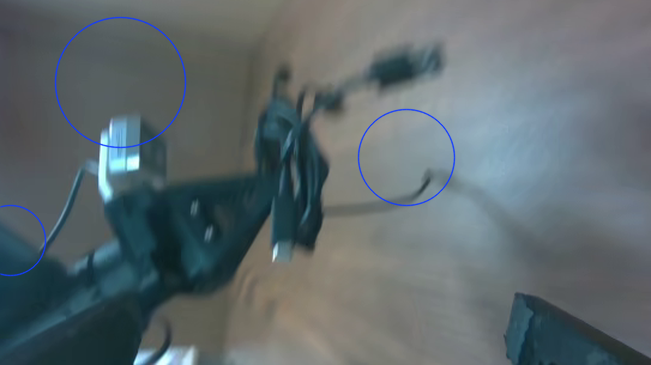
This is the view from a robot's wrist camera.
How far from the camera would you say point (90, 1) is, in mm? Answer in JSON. {"value_mm": 870}
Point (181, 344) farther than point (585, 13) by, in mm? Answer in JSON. {"value_mm": 690}
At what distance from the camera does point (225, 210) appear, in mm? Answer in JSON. {"value_mm": 261}
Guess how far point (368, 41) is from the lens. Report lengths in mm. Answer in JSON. {"value_mm": 490}
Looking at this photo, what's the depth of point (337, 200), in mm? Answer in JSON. {"value_mm": 526}
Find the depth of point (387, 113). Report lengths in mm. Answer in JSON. {"value_mm": 436}
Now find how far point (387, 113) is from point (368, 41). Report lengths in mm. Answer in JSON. {"value_mm": 117}
